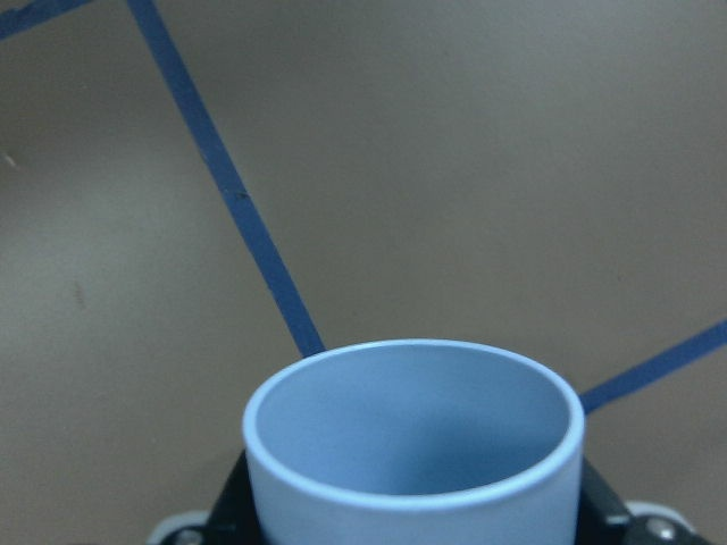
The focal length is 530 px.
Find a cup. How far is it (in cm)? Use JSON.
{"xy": [410, 442], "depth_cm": 15.5}
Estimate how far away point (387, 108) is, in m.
0.220
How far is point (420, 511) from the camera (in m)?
0.095
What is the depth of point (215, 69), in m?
0.215
